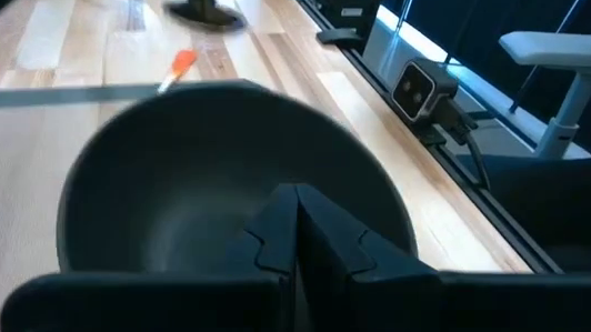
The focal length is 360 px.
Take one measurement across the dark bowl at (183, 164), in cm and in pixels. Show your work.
True span ≈ 13.9 cm
Edges: (64, 188), (377, 163)
Apparent span = sqrt((377 - 64)^2 + (188 - 163)^2) = 314 px
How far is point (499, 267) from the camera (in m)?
0.242
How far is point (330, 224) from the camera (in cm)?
7.8
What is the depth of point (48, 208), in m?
0.237
